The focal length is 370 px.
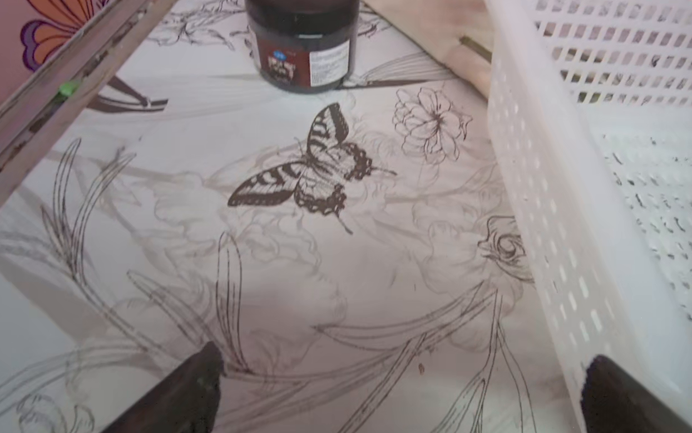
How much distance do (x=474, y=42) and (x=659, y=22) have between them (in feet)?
0.399

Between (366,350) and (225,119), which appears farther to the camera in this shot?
(225,119)

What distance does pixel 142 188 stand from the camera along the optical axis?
0.212 metres

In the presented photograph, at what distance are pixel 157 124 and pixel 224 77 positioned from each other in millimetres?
50

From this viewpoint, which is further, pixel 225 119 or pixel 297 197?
pixel 225 119

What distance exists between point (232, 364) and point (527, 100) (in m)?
0.153

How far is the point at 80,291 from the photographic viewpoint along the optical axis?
0.187 metres

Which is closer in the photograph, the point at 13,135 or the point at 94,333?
the point at 94,333

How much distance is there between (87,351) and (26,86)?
217 millimetres

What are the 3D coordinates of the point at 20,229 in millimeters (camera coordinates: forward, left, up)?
(201, 148, -3)

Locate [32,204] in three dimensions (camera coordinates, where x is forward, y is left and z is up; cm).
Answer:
(20.7, 14.9, 0.8)

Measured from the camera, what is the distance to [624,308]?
0.283 ft

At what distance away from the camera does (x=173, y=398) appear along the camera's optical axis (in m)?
0.089

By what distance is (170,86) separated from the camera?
0.812ft

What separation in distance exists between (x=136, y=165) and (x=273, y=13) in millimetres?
106

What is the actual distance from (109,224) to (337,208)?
0.354ft

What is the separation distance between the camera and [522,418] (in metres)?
0.160

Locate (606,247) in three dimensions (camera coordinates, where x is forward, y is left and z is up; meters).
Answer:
(0.094, -0.071, -0.008)

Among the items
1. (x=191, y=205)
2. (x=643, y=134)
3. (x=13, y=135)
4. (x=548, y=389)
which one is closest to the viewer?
(x=548, y=389)

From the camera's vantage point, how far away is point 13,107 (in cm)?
28.0

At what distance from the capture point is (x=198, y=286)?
0.187 metres

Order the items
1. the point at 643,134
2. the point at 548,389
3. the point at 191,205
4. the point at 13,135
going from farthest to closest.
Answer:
the point at 13,135 > the point at 643,134 > the point at 191,205 > the point at 548,389

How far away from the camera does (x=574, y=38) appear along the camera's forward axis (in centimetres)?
19.5
